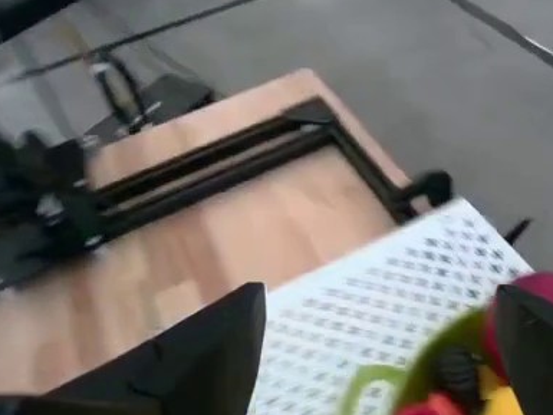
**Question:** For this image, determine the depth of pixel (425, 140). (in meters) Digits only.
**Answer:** 1.68

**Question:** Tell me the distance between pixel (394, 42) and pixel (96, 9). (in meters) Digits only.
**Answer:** 1.74

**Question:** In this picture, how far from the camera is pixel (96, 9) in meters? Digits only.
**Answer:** 2.83

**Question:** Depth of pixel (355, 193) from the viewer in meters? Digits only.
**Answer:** 0.54

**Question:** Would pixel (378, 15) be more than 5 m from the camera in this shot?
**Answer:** no

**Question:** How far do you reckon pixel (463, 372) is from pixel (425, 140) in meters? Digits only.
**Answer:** 1.60

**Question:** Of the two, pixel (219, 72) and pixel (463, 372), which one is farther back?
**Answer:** pixel (219, 72)

